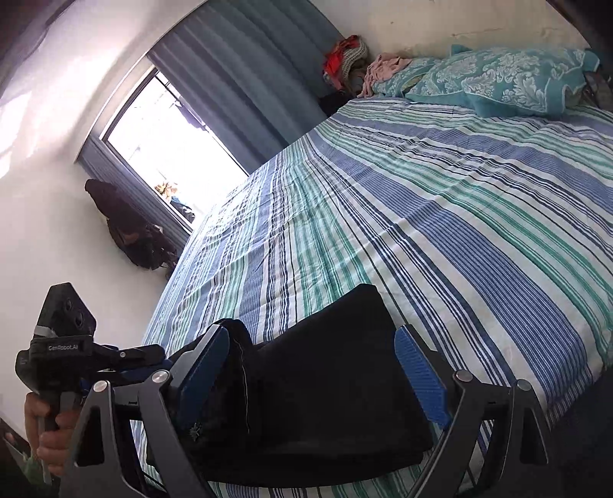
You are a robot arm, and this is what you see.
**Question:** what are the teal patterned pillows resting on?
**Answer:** They are on the bed with the striped sheet.

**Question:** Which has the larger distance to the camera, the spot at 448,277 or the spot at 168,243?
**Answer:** That would be the spot at 168,243.

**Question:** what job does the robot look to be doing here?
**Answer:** folding a dark garment

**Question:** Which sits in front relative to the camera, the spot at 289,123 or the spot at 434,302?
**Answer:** It looks like the spot at 434,302 is nearer.

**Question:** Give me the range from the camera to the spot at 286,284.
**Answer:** About 403 millimetres from the camera.

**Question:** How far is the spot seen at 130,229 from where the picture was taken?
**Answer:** Close to 1979 millimetres.

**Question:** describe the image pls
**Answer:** A tilted view of a bedroom where two grippers work around a black piece of cloth on a striped bed, with teal patterned pillows, grey curtains and a bright window behind.

